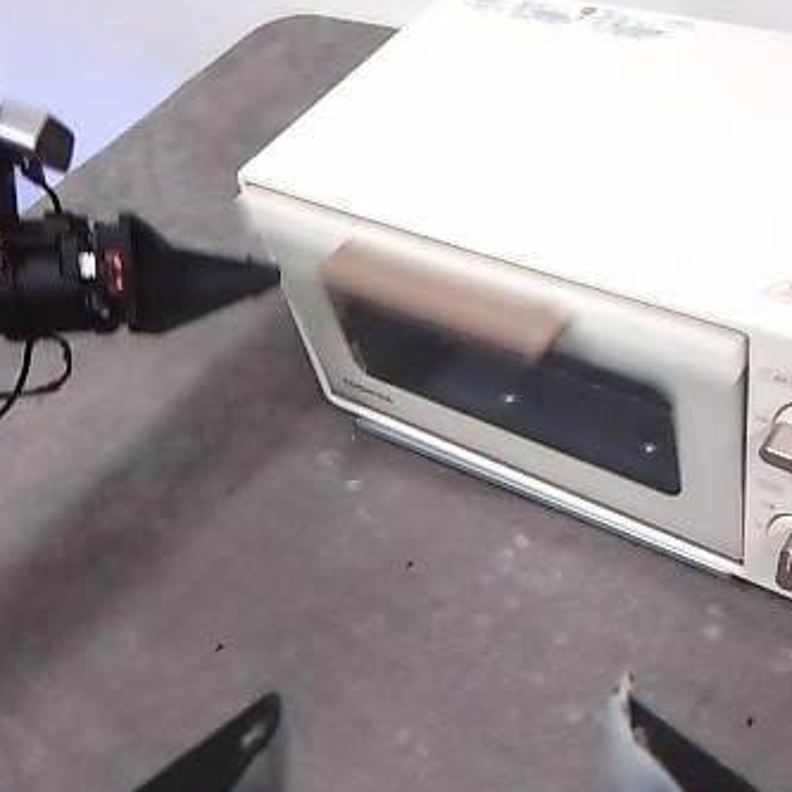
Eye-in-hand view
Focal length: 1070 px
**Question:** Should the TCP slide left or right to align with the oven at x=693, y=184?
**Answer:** For the oven at x=693, y=184, it's right.

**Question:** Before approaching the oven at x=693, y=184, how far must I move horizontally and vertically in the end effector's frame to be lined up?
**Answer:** It's 0.113 m right and 0.036 m up in the gripper's frame.

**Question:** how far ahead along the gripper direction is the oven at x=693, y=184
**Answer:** 0.395 m.

